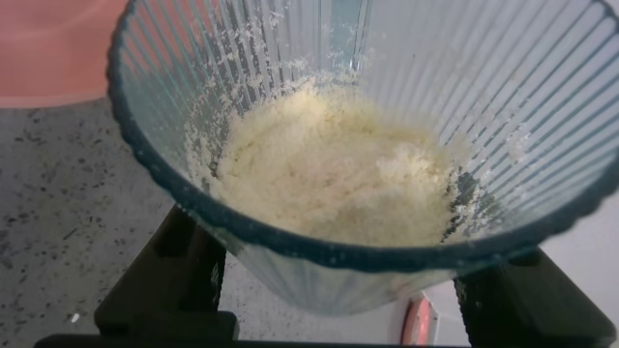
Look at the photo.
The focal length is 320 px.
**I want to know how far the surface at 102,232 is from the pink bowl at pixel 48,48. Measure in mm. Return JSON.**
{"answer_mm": 92}

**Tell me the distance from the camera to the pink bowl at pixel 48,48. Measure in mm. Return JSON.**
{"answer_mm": 121}

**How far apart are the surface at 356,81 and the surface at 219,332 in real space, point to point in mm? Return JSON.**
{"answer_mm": 114}

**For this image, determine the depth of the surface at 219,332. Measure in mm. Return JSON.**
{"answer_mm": 63}

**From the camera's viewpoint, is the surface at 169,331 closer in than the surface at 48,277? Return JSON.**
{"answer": true}

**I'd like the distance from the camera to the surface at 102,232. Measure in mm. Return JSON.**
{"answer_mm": 167}

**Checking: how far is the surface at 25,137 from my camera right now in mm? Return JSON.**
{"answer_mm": 138}

